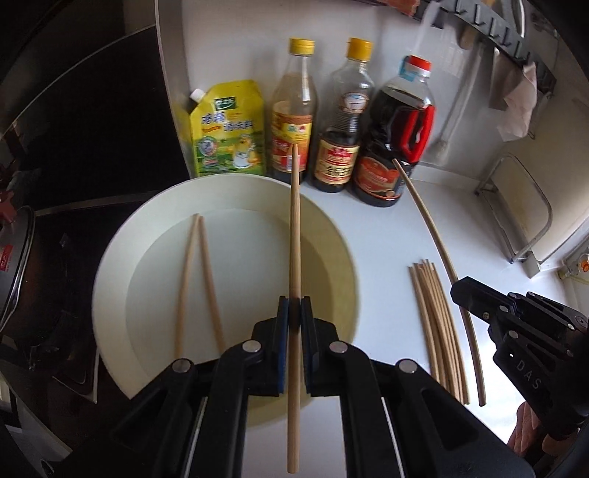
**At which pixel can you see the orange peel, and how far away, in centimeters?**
This image doesn't seem to have an orange peel in it.

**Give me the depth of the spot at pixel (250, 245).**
28.6cm

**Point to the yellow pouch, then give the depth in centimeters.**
(226, 132), 33.4cm

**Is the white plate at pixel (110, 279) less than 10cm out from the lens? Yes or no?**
no

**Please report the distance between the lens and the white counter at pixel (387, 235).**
34.3cm

